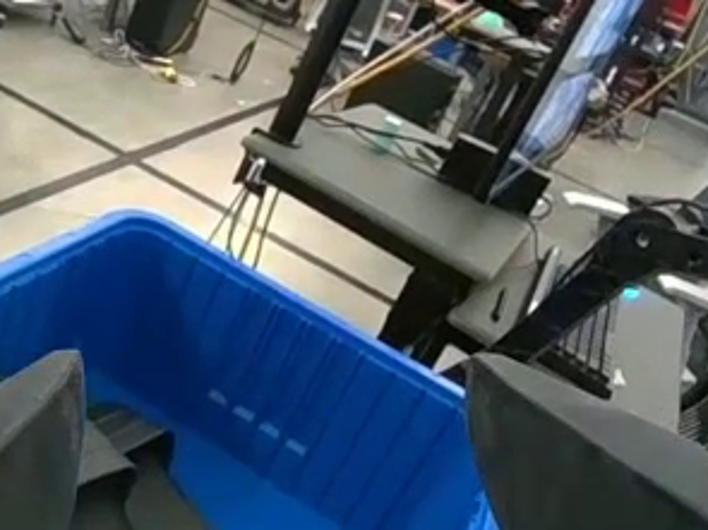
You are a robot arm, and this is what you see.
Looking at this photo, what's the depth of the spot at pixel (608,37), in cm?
134.5 cm
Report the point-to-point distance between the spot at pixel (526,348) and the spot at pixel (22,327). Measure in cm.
51.4 cm
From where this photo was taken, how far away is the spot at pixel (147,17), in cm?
444.5 cm
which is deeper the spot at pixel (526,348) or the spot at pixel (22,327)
The spot at pixel (526,348)
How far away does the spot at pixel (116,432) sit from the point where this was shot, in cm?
60.7 cm
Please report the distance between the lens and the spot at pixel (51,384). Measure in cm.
8.7 cm
